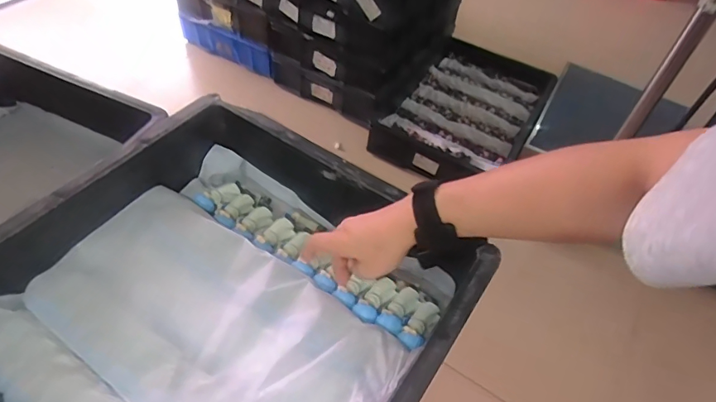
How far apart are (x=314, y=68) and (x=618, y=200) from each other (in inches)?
48.90

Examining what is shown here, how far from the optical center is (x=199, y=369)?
0.441 m

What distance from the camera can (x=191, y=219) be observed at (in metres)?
0.534

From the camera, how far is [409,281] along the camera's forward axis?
57.7 centimetres

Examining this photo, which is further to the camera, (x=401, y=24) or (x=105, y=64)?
(x=105, y=64)

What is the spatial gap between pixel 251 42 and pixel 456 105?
0.683 metres

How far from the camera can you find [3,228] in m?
0.455

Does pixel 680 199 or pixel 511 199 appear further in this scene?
pixel 511 199

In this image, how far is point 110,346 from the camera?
450mm

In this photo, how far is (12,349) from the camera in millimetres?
437

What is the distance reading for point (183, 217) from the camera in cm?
53.4

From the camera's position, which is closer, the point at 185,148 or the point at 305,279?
the point at 305,279

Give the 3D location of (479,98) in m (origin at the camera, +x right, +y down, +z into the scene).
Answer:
(0.382, -0.322, 1.516)

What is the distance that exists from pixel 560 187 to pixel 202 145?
45.6 cm

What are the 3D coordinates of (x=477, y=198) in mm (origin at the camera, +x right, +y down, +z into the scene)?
(98, -2, 396)

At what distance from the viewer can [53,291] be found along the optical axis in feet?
1.580

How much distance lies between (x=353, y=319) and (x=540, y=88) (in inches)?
50.77

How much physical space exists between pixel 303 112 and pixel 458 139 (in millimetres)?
501

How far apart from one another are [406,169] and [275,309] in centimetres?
95.9

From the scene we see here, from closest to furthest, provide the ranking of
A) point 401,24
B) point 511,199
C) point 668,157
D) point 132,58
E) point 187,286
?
1. point 668,157
2. point 511,199
3. point 187,286
4. point 401,24
5. point 132,58

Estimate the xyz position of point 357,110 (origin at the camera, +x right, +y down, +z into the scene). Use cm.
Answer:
(-0.3, -26.9, 142.9)

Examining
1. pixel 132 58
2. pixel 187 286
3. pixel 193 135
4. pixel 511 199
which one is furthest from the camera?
pixel 132 58

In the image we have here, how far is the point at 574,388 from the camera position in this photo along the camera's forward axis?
971mm
